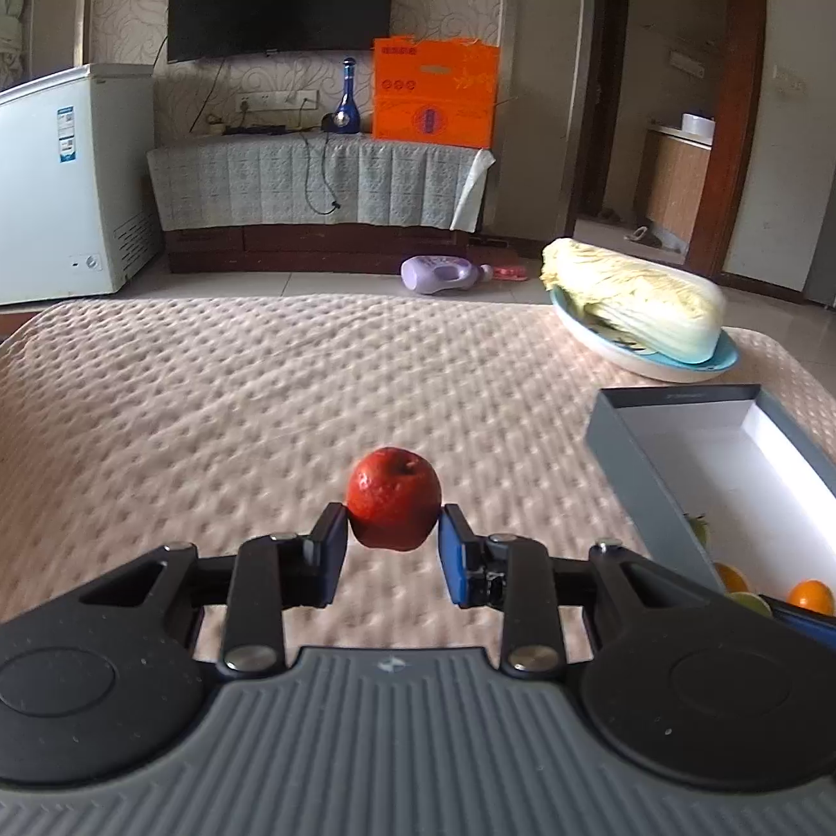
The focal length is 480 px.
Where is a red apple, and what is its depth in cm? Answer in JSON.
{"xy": [393, 499], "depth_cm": 14.0}
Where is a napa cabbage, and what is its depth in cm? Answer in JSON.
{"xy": [640, 303], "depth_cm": 39.4}
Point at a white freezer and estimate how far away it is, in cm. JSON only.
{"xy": [42, 213], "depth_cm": 126.7}
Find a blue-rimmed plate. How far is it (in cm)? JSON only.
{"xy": [653, 370], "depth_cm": 36.0}
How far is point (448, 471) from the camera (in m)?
0.286
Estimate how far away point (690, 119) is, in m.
2.278
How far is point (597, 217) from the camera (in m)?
3.033
